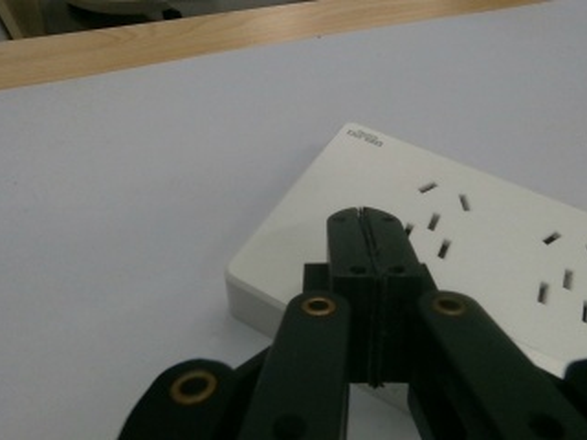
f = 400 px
Q1. Distance between the surface at (287, 74) and the power strip at (501, 248) please
Measure in centimetres.
A1. 15.6 centimeters

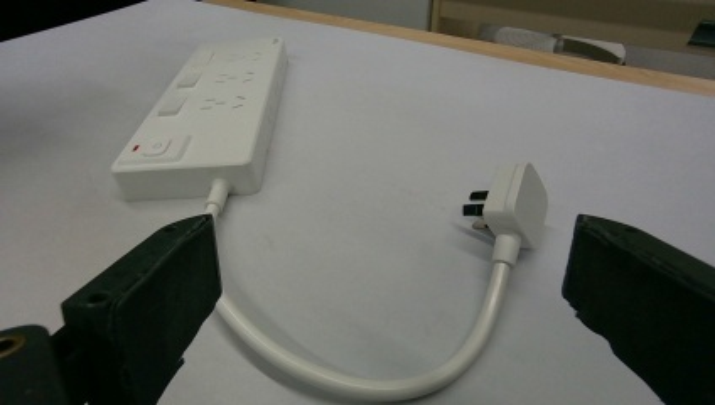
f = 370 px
Q2. Distance between the strip at (206, 115) and the surface at (548, 260) please
Measure in centimetres.
A2. 23.7 centimeters

